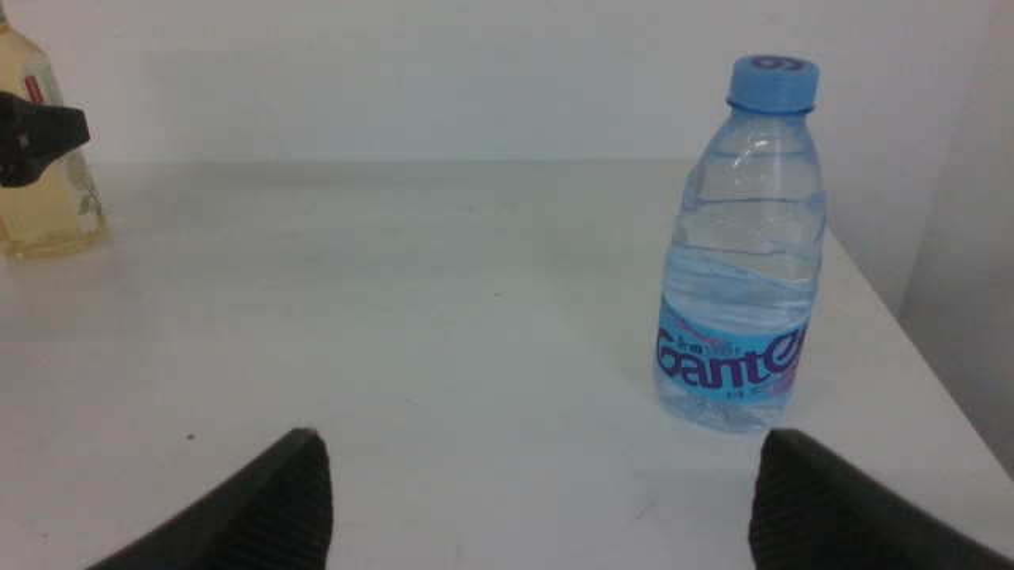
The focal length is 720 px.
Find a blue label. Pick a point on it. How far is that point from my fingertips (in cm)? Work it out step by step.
Where the fingertips would meet: at (546, 474), depth ≈ 11.9 cm
Blue label: at (734, 369), depth ≈ 31.3 cm
Ahead = object depth − fingertip depth = 31.3 − 11.9 = 19.4 cm
Right of the fingertips ≈ 9.2 cm
Down from the fingertips ≈ 0.6 cm
Straight-line distance = √(ahead² + right² + down²) = √(19.4² + 9.2² + 0.6²) = 21.5 cm
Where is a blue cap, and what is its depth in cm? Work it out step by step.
Location: (772, 87)
Opposite edges: (733, 79), (815, 89)
Span in pixels = √((815 − 733)² + (89 − 79)²) = 83 px
Actual span ≈ 2.9 cm
Depth = focal length × actual span / span in pixels = 720 × 2.9 / 83 = 25.2 cm
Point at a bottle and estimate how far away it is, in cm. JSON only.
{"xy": [748, 228], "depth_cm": 28.6}
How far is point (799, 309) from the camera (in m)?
0.301
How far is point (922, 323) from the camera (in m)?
0.668
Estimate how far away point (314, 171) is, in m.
0.620
